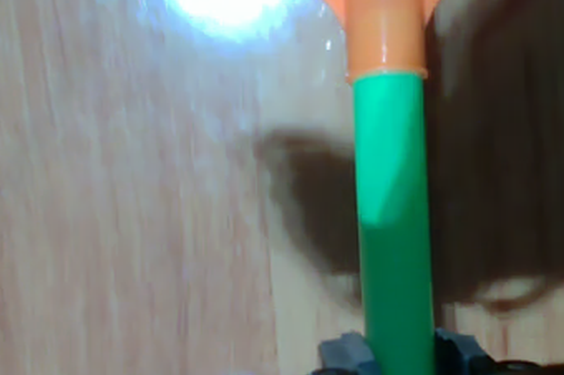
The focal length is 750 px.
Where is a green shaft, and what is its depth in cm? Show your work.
Pixel: (390, 113)
Endpoints: (361, 240), (429, 237)
Size in the image = sqrt((429 - 361)**2 + (240 - 237)**2) = 68 px
True size ~ 1.6 cm
Depth = focal length * true size / size in the image = 750 * 1.6 / 68 = 17.6 cm
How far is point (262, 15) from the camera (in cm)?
24.1
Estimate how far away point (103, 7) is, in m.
0.246
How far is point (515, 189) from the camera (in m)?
0.250
